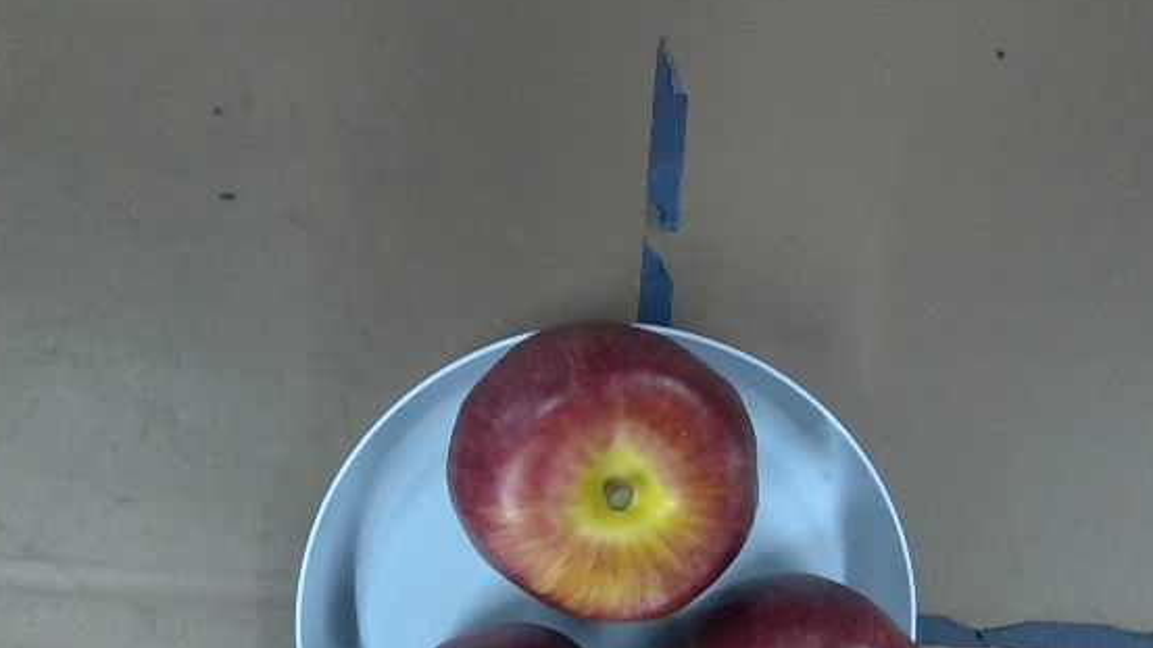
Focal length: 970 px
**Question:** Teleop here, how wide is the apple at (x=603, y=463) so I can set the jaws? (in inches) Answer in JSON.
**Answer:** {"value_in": 3.0}

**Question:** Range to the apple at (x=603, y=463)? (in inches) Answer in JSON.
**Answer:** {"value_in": 8.8}

